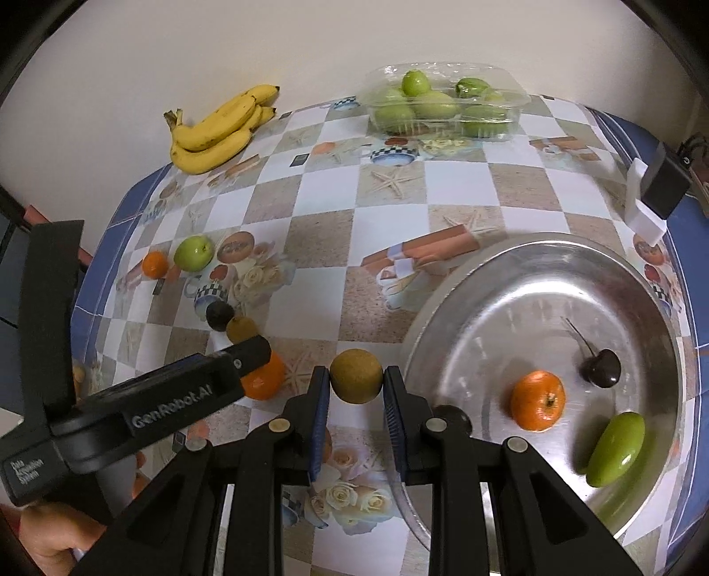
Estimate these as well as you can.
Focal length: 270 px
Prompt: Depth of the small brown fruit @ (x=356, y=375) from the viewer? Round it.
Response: 0.12 m

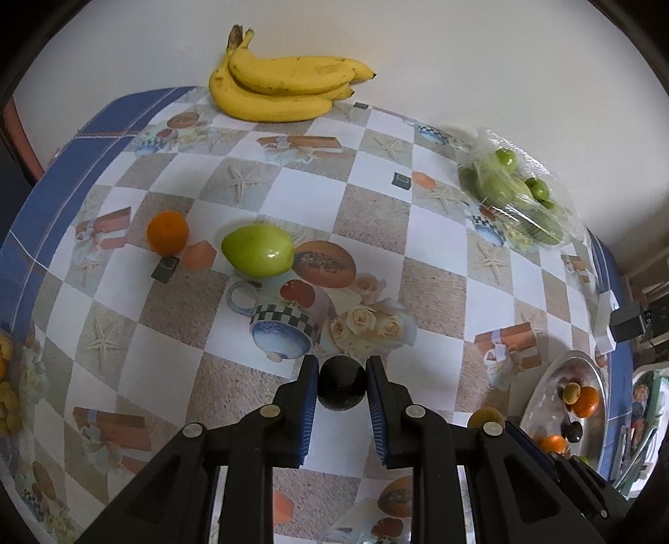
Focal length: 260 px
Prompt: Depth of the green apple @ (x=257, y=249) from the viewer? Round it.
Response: 0.17 m

